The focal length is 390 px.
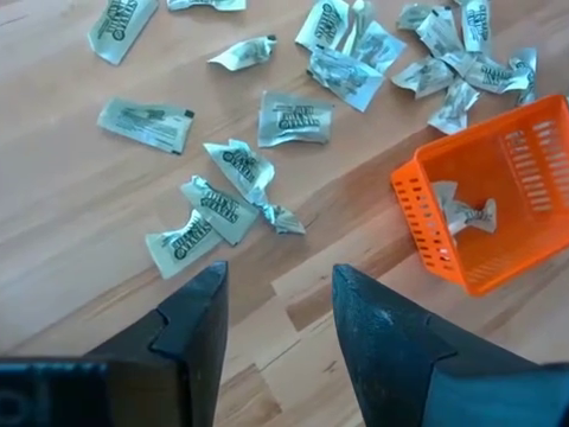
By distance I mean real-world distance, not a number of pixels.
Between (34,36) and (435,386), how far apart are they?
0.32 meters

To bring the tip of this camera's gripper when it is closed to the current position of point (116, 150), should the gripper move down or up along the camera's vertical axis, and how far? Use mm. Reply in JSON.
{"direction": "up", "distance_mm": 66}

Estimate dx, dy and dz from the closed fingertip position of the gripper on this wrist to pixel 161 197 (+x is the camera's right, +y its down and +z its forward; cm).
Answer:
(-9.0, -3.2, 16.4)

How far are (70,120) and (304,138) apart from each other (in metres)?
0.17

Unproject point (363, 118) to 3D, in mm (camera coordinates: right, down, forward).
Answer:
(66, -81, 332)

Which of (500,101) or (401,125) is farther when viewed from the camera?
(500,101)

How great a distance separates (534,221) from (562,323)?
0.10 meters

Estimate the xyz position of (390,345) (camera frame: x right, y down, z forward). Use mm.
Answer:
(21, 26, 78)

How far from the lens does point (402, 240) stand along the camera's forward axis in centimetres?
33.3

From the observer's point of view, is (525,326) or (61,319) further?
(525,326)

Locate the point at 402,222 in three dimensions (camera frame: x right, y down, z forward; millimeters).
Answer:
(99, 8, 334)

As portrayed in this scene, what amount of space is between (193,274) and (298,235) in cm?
8.6

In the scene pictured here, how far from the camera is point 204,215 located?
0.28 metres

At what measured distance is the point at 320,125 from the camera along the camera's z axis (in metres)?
0.31

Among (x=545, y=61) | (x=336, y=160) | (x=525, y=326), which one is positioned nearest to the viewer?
(x=336, y=160)

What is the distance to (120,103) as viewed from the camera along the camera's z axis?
0.27 m

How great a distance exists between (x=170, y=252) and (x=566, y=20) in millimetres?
457

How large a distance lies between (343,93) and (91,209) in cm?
21.8

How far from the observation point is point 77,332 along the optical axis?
248 mm

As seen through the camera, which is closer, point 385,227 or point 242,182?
point 242,182

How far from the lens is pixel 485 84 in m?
0.37

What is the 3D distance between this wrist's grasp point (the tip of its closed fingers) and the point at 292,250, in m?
0.19

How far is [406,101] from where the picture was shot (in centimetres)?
34.7

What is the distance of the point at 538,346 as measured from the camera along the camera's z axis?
0.37 m

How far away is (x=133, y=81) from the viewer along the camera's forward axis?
10.84 inches

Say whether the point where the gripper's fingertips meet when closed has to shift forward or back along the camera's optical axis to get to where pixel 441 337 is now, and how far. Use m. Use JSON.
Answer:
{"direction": "back", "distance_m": 0.042}

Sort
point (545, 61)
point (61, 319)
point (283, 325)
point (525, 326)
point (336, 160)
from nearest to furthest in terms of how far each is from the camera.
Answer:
point (61, 319) < point (283, 325) < point (336, 160) < point (525, 326) < point (545, 61)
